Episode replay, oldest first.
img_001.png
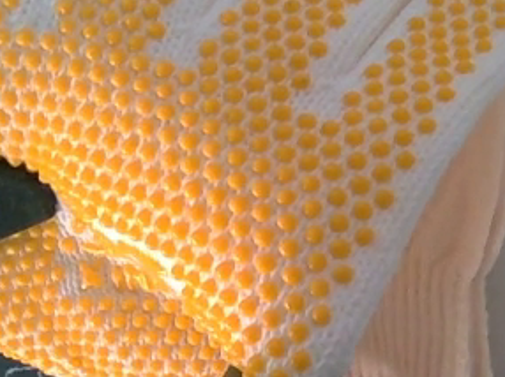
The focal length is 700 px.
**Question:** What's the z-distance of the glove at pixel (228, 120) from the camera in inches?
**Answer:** 4.8

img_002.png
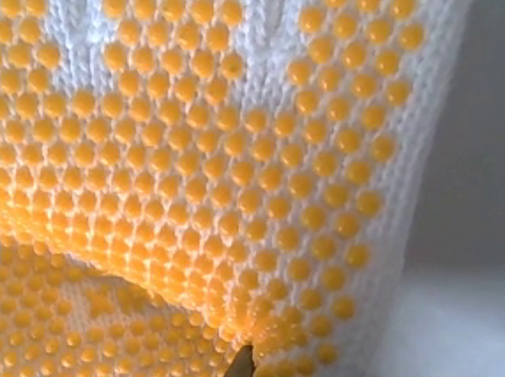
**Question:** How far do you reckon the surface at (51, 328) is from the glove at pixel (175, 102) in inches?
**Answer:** 2.4

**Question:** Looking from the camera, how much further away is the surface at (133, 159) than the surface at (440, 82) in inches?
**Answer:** 0.8

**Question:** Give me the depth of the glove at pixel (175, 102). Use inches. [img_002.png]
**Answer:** 4.0

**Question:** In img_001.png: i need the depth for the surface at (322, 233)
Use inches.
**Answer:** 4.4

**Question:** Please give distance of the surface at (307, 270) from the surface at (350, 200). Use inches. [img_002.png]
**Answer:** 0.5

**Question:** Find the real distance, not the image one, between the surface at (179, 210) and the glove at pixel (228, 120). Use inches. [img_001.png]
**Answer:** 0.7

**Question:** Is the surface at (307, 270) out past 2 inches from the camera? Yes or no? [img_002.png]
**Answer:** yes

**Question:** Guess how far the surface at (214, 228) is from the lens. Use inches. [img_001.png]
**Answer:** 4.7

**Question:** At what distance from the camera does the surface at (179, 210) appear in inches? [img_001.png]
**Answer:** 4.8

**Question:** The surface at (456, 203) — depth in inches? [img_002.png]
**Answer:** 5.1

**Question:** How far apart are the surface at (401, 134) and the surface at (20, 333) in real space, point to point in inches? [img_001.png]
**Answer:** 3.7

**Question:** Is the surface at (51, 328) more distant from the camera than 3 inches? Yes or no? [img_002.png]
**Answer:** yes

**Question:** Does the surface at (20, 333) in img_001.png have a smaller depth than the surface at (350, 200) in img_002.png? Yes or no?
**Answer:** no

